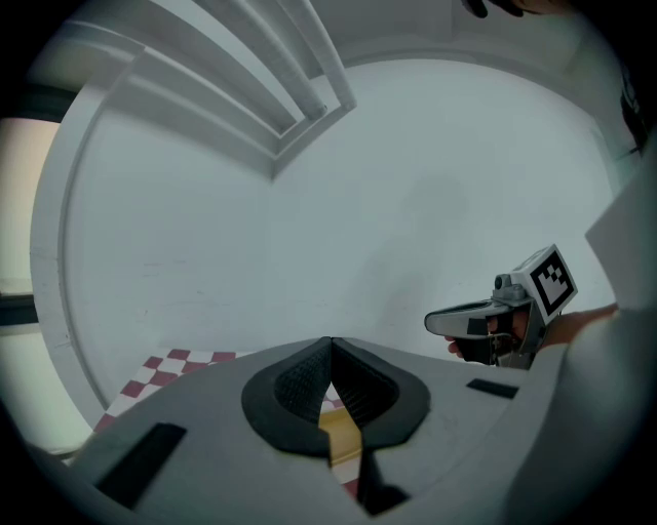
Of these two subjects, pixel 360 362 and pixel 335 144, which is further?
pixel 335 144

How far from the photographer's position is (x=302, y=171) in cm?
81.5

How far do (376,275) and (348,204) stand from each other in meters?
0.355

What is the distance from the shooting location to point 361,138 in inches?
26.49

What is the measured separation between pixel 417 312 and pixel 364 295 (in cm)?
23.8

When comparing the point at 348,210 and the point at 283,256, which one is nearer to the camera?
the point at 348,210

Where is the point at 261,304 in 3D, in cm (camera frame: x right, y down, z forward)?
(-43.0, 27.0, 90.7)

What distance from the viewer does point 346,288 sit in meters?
0.714

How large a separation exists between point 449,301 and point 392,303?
0.239 m

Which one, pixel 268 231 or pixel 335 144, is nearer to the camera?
pixel 335 144

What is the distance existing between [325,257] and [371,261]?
0.220 meters

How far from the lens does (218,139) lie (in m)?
0.535

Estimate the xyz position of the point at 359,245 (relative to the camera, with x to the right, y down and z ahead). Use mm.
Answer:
(135, -71, 688)

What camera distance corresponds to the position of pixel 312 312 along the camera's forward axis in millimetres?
786

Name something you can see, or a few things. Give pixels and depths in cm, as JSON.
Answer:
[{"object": "wall", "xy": [411, 194], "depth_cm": 59.5}]

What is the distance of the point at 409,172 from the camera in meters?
0.593

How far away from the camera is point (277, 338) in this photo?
2.915 feet

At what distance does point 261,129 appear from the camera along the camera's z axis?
0.754 meters
